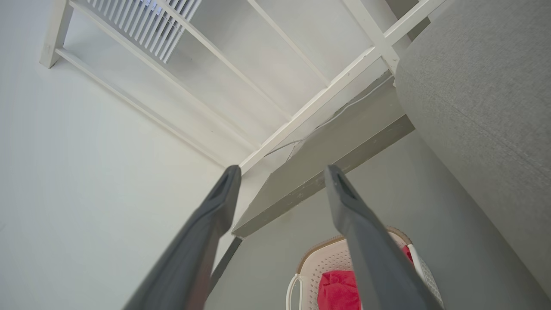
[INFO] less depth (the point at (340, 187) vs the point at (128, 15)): point at (340, 187)
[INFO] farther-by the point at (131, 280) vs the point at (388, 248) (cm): 80.0
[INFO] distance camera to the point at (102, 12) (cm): 69.7
